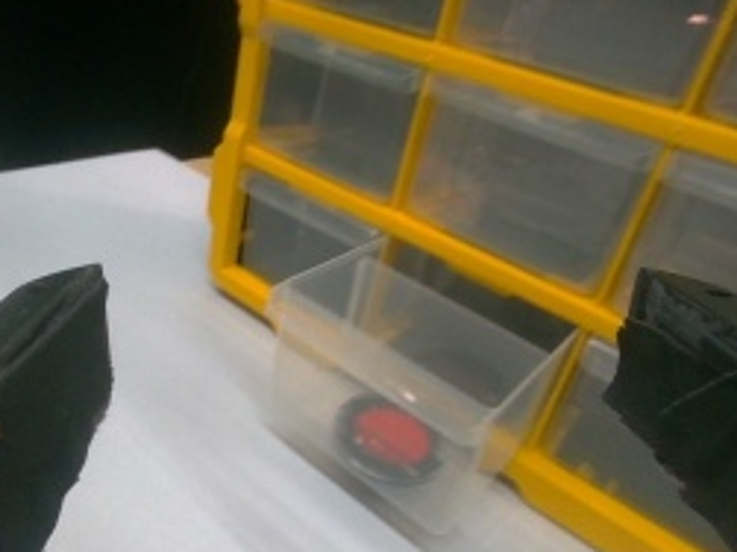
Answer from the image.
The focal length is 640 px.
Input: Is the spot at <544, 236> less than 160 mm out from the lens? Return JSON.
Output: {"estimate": false}
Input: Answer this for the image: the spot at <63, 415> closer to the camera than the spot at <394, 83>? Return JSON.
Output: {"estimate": true}
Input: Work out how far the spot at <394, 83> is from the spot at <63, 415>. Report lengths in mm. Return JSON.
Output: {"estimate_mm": 297}
